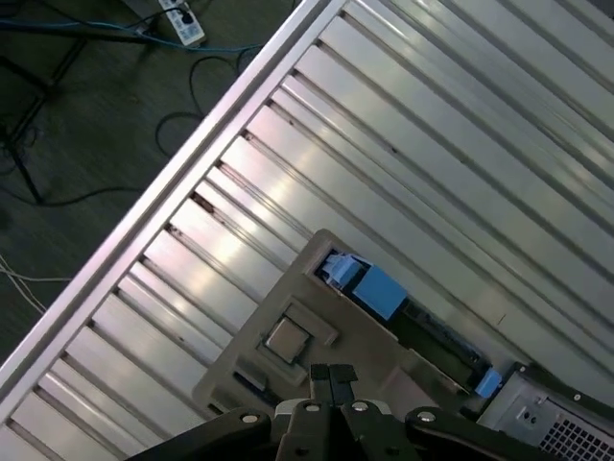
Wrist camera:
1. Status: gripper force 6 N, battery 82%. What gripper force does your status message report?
6 N
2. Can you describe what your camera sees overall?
I'm looking down at a shiny slotted table with a moulded fixture on it that holds a small square piece and some blue parts. My gripper is at the bottom of the view, next to part of a device with a grille. Beyond the table's edge there is a dark floor with cables and a power strip.
3. in the picture how much farther away the surface at (387, 335) is than the spot at (384, 292)
Roughly 150 mm farther from the camera.
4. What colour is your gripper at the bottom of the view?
Mostly black
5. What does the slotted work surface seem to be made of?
It seems to be made of metal, probably aluminium.
6. Let me know the depth of the surface at (240, 137).
The depth is 379 mm.
